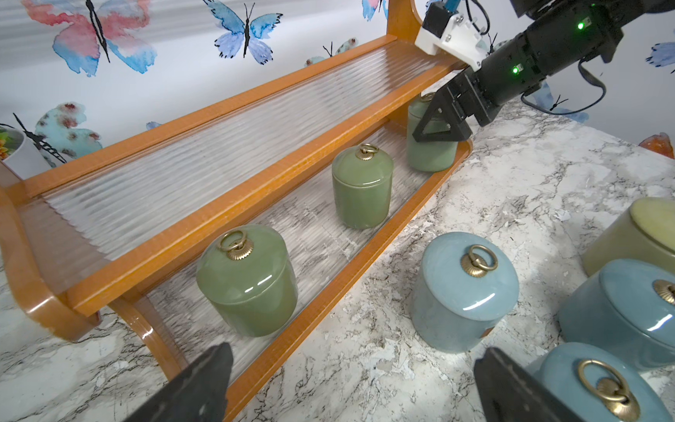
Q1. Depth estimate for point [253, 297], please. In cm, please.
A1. About 20.8 centimeters from the camera.

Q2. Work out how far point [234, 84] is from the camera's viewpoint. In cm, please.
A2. Looks like 53.2 centimeters.

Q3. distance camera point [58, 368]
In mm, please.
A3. Roughly 266 millimeters.

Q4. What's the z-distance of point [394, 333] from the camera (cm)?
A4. Roughly 26.9 centimeters.

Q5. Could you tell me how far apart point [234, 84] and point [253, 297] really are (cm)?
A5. I get 46.5 centimeters.

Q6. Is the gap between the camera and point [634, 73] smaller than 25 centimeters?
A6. no

